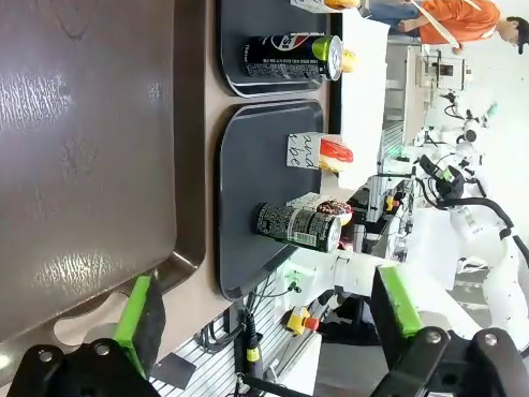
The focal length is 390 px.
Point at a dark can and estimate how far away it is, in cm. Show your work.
Location: (296, 55)
Opposite edges: (292, 79), (293, 33)
Span in the image = √((293 − 292)² + (79 − 33)²) = 46 px
Actual span ≈ 5.4 cm
Depth = focal length × actual span / span in the image = 390 × 5.4 / 46 = 45.8 cm
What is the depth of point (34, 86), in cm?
23.8
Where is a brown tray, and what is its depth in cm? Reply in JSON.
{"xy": [50, 140], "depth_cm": 25.6}
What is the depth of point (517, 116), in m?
3.343
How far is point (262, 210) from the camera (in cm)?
53.8
